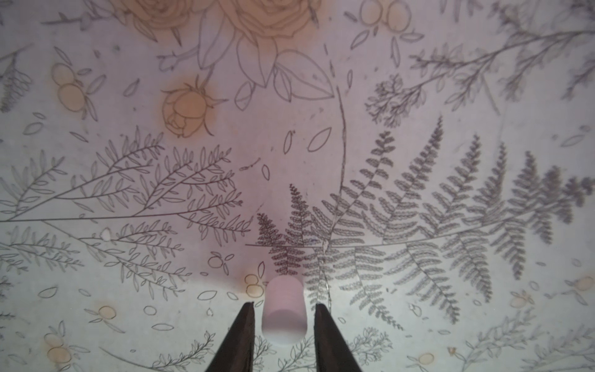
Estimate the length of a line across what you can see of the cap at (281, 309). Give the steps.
Actual span ≈ 1.9 cm
Edge pixels: (263, 308), (306, 311)
Apparent span = √((306 - 263)² + (311 - 308)²) = 43 px
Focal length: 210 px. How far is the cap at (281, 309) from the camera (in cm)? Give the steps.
Depth = focal length × actual span / apparent span = 210 × 1.9 / 43 = 9.3 cm
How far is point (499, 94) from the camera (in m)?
0.082
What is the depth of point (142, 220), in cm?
9.4
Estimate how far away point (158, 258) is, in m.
0.099
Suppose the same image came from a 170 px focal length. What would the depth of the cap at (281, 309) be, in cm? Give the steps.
Depth = focal length × actual span / apparent span = 170 × 1.9 / 43 = 7.5 cm
